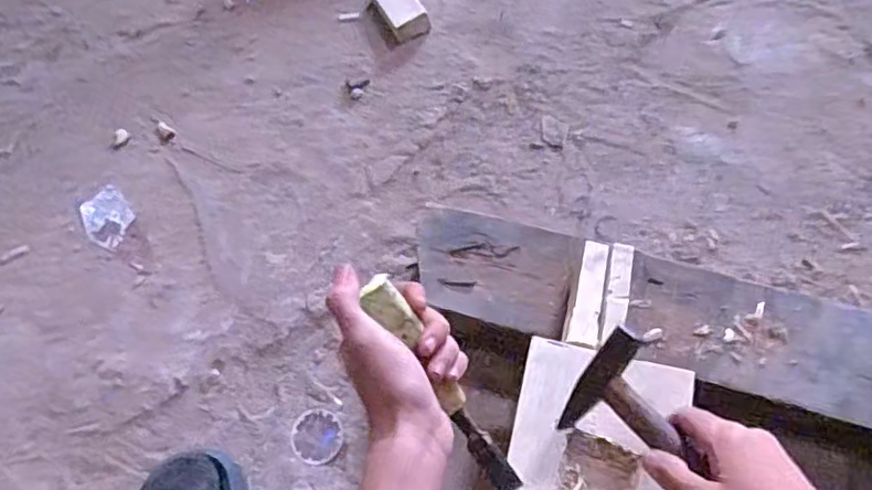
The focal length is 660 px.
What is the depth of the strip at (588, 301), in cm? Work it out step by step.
Endpoints: (592, 241), (579, 346)
Actual span ≈ 9.4 cm
Span in pixels = sqrt((592 - 579)^2 + (346 - 241)^2) = 106 px
Depth = focal length * actual span / span in pixels = 660 * 9.4 / 106 = 58.5 cm
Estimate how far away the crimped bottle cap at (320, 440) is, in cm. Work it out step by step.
Endpoints: (317, 408), (317, 466)
Actual span ≈ 6.0 cm
Span in pixels = 466 - 408 = 58 px
Depth = focal length * actual span / span in pixels = 660 * 6.0 / 58 = 68.3 cm
